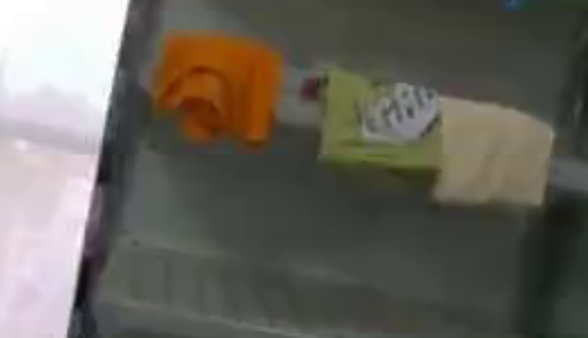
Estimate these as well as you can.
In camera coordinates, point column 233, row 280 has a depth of 56.1 in.
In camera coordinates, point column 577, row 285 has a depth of 59.4 in.
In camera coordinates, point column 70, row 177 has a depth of 65.5 in.
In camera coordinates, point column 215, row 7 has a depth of 59.9 in.
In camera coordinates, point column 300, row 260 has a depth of 61.9 in.
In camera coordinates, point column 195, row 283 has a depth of 52.8 in.
